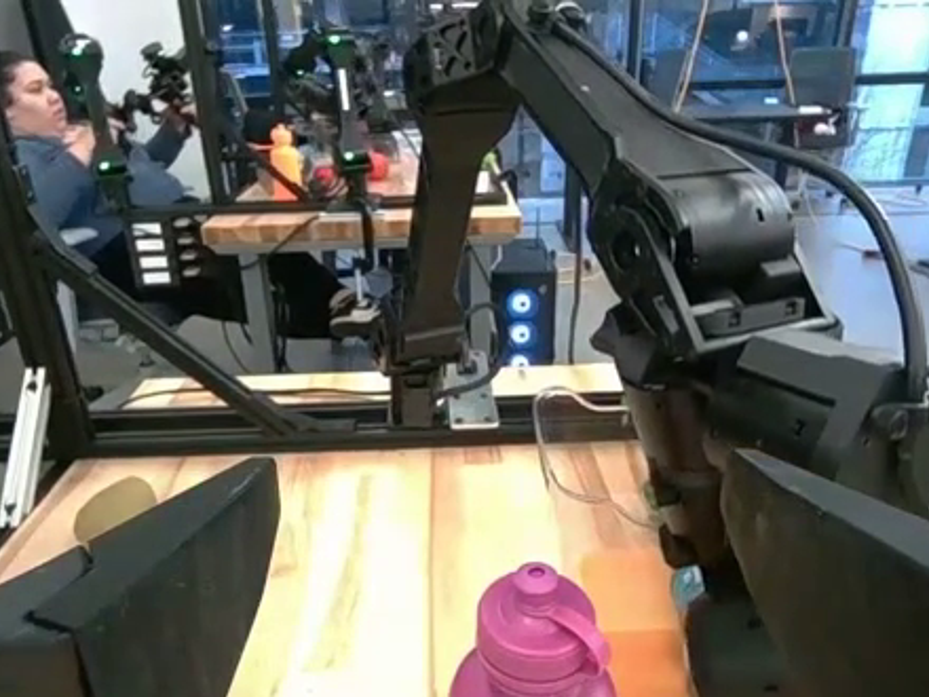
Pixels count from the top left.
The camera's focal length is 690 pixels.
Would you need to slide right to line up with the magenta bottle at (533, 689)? yes
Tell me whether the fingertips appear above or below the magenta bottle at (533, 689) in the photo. above
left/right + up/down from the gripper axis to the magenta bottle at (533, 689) right: 0.8in, down: 5.7in
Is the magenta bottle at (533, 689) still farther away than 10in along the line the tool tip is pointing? no
